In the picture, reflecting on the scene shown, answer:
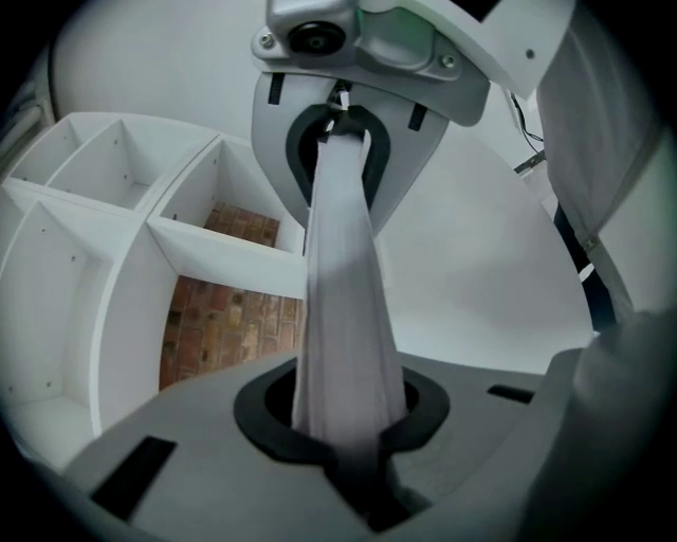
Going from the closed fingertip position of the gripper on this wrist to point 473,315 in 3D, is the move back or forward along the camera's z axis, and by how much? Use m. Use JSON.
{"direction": "forward", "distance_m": 0.112}

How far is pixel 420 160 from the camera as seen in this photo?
0.06 metres

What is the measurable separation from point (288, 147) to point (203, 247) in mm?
241

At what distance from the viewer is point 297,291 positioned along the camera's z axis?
42.2 cm

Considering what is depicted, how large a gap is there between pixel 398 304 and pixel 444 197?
10.60 inches

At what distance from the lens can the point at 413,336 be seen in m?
0.31

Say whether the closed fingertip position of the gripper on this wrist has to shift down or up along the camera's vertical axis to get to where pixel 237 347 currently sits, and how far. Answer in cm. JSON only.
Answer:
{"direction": "down", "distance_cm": 18.2}

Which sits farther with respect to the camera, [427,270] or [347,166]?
[427,270]

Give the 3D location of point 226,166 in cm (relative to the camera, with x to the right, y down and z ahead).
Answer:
(-29.3, -27.3, 33.4)

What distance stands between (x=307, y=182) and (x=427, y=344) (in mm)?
345

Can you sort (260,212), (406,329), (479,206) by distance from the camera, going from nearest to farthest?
(479,206) → (406,329) → (260,212)

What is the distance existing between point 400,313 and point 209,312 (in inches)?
20.53

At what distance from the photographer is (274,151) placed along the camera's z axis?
0.214ft

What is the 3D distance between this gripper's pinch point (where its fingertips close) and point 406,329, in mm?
272

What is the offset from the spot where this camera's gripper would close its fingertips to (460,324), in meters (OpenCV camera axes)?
(0.216, 0.047, 0.128)

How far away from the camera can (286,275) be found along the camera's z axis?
1.057ft

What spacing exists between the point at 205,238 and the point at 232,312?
0.33 metres

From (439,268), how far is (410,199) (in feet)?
0.68

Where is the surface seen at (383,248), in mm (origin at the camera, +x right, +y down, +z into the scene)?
(132, -59, 440)

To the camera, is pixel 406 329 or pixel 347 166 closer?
pixel 347 166

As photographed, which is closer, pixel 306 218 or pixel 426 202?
pixel 306 218

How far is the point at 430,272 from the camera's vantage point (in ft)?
1.01

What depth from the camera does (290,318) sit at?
540mm

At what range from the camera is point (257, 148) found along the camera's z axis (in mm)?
64

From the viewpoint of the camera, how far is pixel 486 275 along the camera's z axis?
0.21 meters

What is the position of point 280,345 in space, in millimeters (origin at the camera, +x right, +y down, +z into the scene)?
(-185, 254, 482)

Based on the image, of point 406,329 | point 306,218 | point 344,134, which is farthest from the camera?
point 406,329
